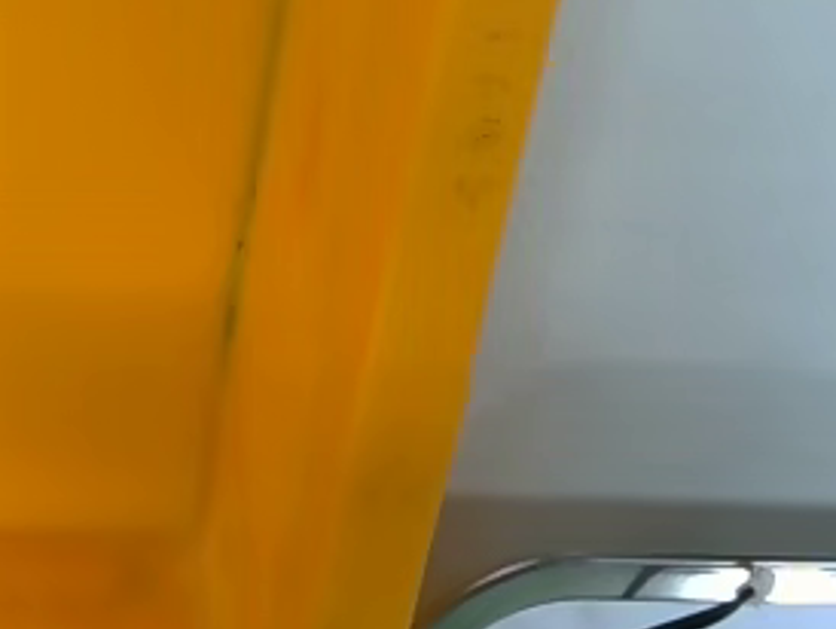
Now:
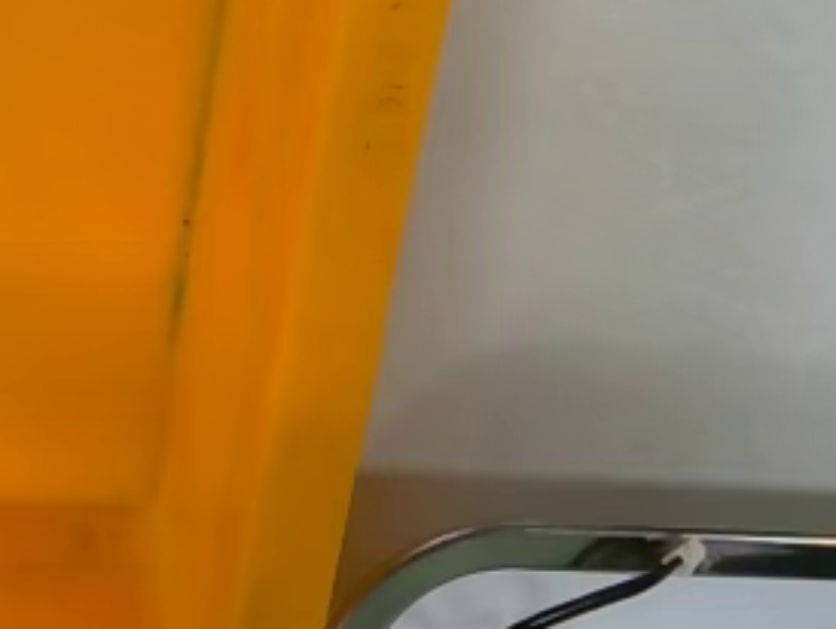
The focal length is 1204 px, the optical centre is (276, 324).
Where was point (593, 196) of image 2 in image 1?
[663, 210]
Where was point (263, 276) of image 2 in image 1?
[338, 315]
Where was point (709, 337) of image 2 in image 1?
[777, 353]
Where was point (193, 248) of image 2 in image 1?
[247, 270]
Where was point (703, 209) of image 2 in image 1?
[776, 221]
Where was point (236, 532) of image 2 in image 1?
[307, 584]
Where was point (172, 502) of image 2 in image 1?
[224, 534]
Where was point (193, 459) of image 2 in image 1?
[250, 494]
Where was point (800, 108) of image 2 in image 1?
out of view
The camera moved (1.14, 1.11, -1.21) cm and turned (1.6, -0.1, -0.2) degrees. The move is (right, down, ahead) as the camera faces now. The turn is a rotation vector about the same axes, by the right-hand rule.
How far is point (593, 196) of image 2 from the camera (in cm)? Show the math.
Match in image 1: (663, 210)
Lens distortion: small
With the camera's turn undone = (663, 210) rotated by (-1.6, 0.1, 0.2) degrees = (665, 245)
Shift in x = 665 − 593 = 72 px
Pixels from centre = 665 − 276 = 389 px
Depth = (focal length × move right − pixels from centre × move ahead) ÷ shift = (1204 × 1.14 − 389 × (-1.21)) ÷ 72 = (1372.56 − (-470.69)) ÷ 72 = 1843.25 ÷ 72 = 25.6 cm
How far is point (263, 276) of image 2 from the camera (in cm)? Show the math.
Match in image 1: (338, 315)
Lens distortion: small
With the camera's turn undone = (338, 315) rotated by (-1.6, 0.1, 0.2) degrees = (340, 349)
Shift in x = 340 − 263 = 77 px
Pixels from centre = 340 − 276 = 64 px
Depth = (focal length × move right − pixels from centre × move ahead) ÷ shift = (1204 × 1.14 − 64 × (-1.21)) ÷ 77 = (1372.56 − (-77.44)) ÷ 77 = 1450 ÷ 77 = 18.8 cm
